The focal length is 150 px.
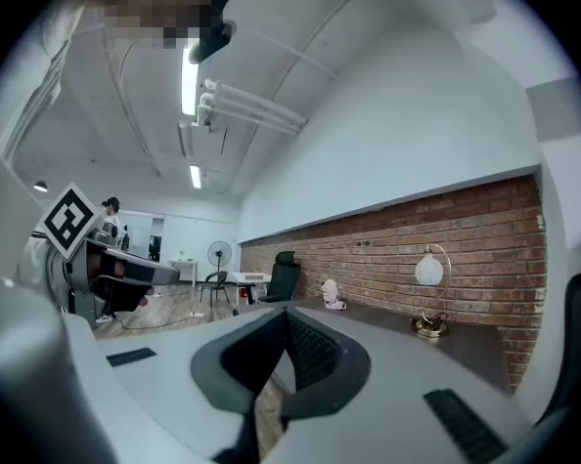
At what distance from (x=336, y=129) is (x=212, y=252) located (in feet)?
13.537

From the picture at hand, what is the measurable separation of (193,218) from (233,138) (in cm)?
277.8

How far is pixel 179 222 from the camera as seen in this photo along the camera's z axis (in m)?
3.746

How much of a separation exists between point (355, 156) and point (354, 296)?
1046 mm

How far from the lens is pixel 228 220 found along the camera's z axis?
445.1 cm

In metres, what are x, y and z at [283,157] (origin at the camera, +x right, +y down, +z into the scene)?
(-0.115, -1.175, 2.181)

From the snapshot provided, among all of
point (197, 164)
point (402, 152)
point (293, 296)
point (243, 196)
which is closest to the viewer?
point (402, 152)

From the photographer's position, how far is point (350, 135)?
3.351ft

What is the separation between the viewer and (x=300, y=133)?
1.777 meters

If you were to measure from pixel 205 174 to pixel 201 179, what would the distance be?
0.196m

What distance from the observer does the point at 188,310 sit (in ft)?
6.805

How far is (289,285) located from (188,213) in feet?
13.329

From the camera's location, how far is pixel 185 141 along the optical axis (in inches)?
75.34

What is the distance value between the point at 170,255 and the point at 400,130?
5084 millimetres

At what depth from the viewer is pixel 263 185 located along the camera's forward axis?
2.877 m

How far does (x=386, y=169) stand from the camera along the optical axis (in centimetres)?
75.8

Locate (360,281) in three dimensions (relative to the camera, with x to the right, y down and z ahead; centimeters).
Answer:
(51.1, 36.4, 98.5)

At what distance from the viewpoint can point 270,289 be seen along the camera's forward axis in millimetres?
1703

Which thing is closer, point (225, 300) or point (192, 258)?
point (225, 300)

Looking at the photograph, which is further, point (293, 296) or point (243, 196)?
point (243, 196)

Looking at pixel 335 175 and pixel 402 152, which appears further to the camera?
pixel 335 175

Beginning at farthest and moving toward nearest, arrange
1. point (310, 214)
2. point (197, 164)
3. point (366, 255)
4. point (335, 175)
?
point (197, 164), point (310, 214), point (335, 175), point (366, 255)

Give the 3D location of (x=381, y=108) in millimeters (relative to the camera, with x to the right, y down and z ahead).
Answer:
(643, -870, 759)
